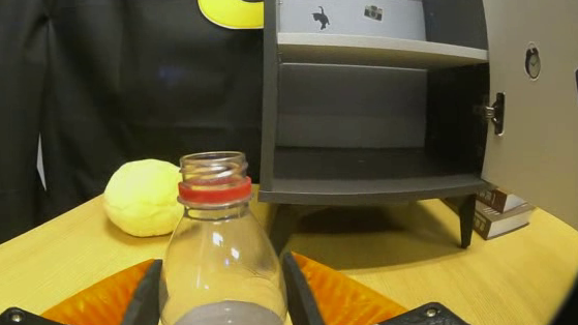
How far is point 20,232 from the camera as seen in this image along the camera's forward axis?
2.468 feet

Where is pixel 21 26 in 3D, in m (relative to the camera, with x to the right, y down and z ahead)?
(-0.784, -0.429, 0.655)

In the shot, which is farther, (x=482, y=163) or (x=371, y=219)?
(x=371, y=219)

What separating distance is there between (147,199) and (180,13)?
0.597m

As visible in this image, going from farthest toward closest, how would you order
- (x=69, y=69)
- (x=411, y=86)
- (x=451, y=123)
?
(x=69, y=69), (x=411, y=86), (x=451, y=123)

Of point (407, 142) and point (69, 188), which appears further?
point (69, 188)

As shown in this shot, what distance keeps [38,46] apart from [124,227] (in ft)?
2.508

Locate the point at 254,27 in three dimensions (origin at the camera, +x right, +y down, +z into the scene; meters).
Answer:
(-0.079, -0.390, 0.776)

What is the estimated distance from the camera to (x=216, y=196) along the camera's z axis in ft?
0.402

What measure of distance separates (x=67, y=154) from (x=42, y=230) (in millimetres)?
551

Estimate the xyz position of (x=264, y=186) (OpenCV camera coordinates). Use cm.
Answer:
(-3.1, 3.6, 42.1)

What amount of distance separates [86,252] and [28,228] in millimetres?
612

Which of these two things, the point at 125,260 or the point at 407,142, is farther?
the point at 407,142

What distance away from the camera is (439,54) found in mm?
395

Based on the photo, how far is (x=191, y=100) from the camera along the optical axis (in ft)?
2.748

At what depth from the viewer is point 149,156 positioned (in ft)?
2.932

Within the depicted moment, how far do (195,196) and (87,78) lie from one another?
93.5 cm

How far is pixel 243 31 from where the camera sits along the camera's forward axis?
0.781m

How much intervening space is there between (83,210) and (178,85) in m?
0.453

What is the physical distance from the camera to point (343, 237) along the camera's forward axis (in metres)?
0.572

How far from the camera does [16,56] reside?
66.6 centimetres

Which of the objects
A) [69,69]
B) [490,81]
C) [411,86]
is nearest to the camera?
[490,81]

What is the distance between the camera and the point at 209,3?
29.90 inches
